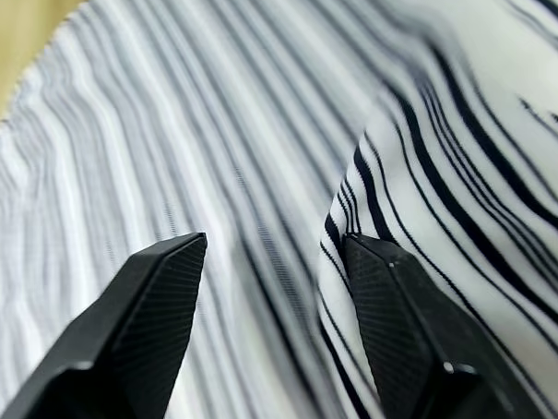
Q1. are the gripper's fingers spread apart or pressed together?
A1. spread apart

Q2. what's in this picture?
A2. a close-up of white fabric with dark stripes, with two black gripper fingers at the bottom of the view.

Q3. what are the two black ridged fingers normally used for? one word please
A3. gripping

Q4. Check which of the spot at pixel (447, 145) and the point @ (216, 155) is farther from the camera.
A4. The point @ (216, 155) sits farther back.

